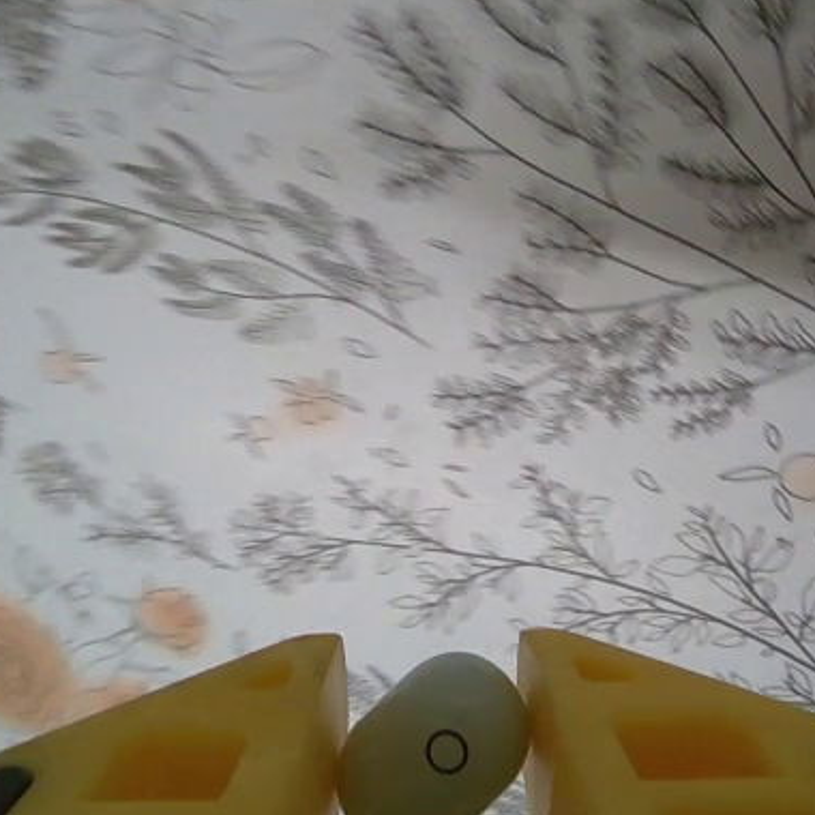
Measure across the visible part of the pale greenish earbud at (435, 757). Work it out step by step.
True size ≈ 1.4 cm
Edge pixels: (379, 701), (485, 807)
Apparent size = √((485 − 379)² + (807 − 701)²) = 150 px
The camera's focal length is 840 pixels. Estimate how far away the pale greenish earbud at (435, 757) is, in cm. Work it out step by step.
Depth = focal length × true size ÷ apparent size = 840 × 1.4 ÷ 150 = 7.8 cm
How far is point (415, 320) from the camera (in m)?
0.16
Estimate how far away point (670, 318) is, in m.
0.15
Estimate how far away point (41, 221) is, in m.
0.18
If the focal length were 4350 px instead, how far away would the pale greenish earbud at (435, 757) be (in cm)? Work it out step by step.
Depth = focal length × true size ÷ apparent size = 4350 × 1.4 ÷ 150 = 40.6 cm
